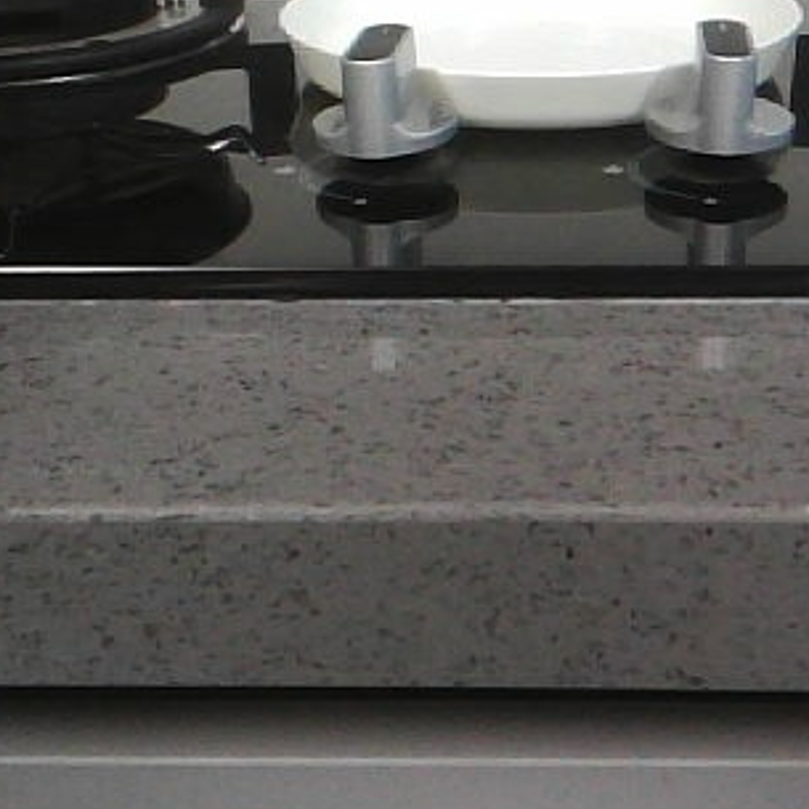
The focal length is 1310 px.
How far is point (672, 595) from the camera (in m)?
0.238
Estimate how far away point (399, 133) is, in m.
0.352
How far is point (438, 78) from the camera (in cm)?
38.9
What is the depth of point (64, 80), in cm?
45.8
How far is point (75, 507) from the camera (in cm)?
23.4
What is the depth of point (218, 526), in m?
0.234
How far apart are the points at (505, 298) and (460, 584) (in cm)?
9.1
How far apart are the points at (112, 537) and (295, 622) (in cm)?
3.7
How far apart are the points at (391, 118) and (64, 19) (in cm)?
20.3
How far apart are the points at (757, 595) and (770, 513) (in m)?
0.017
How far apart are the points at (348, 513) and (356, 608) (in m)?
0.020
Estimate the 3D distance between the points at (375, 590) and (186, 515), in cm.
3.7
